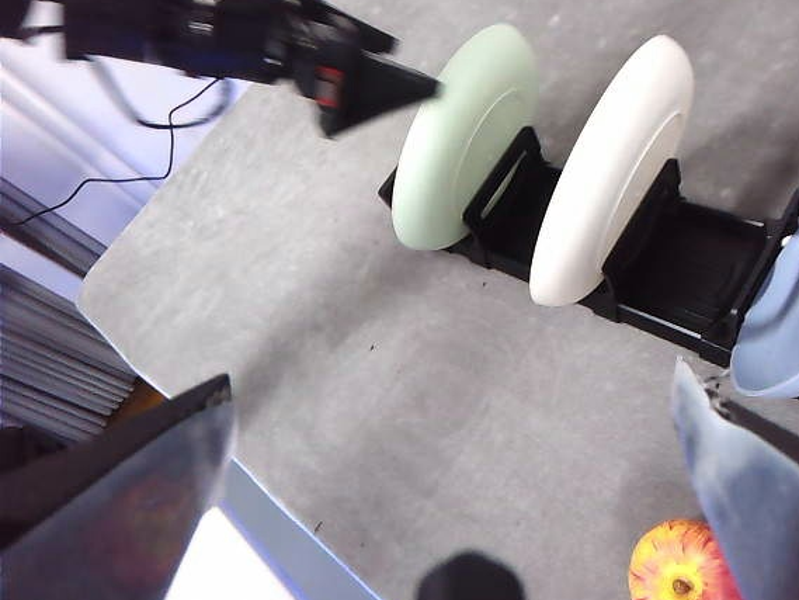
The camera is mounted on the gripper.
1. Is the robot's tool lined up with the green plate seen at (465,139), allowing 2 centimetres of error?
yes
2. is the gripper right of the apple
no
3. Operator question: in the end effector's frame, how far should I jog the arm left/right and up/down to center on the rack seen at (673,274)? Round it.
right by 17 centimetres / down by 11 centimetres
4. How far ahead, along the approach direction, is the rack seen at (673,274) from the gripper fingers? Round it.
about 35 centimetres
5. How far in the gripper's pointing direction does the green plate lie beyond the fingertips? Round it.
about 35 centimetres
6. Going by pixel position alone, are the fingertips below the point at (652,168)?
yes
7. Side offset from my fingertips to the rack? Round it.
right by 17 centimetres
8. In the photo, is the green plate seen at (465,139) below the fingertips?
no
